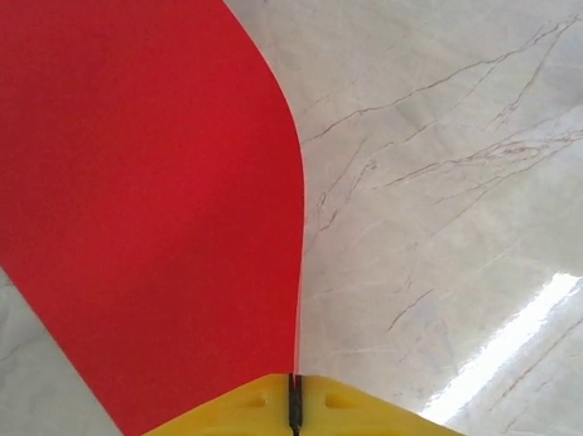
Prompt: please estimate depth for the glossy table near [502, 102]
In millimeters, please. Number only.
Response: 154

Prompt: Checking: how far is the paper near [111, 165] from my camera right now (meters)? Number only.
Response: 0.144

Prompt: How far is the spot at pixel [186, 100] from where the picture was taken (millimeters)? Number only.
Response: 147

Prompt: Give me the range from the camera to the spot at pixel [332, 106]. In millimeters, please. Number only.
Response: 152

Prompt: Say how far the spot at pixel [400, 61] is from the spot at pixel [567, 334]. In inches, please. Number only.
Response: 3.8

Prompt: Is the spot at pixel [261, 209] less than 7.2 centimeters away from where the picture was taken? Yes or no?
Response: no

